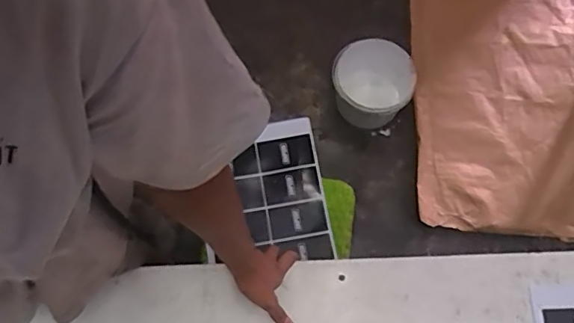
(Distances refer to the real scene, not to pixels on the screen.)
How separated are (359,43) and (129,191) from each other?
3.447 feet

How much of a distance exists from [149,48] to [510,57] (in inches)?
63.40

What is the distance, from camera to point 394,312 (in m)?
0.772

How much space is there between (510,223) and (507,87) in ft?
1.453

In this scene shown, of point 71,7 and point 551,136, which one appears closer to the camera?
point 71,7

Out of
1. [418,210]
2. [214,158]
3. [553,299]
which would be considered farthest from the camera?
[418,210]

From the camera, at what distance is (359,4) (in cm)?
182.9

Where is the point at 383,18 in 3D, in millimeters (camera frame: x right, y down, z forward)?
(327, -487, 1767)

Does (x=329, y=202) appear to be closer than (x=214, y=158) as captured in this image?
No

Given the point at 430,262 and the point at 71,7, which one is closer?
the point at 71,7

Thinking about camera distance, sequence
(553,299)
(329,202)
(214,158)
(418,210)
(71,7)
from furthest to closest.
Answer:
(418,210) → (329,202) → (553,299) → (214,158) → (71,7)

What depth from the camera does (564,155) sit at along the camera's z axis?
1.579 m

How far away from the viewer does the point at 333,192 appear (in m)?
1.041

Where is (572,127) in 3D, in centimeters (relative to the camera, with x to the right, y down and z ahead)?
(88.7, -10.6, 161.0)

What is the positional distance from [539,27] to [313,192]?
1158 mm

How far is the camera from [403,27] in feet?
5.638

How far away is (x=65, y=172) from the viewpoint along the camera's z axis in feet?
1.079

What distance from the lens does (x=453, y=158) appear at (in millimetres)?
1568

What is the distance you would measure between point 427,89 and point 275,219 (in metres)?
0.850

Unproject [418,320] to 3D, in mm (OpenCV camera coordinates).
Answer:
(197, 237, 773)

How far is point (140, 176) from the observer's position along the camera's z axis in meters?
0.409

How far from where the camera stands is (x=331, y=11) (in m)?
1.895

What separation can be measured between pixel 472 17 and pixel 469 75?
205 millimetres
